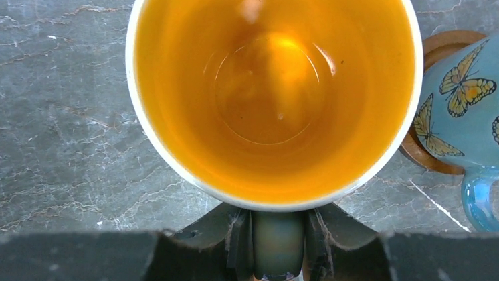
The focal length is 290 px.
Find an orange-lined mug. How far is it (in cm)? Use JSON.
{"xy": [275, 69], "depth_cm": 15.0}
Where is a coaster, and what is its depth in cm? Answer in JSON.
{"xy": [443, 43], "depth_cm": 21.5}
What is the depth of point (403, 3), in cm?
8.6
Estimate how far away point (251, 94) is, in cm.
15.2
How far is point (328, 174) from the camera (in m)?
0.101
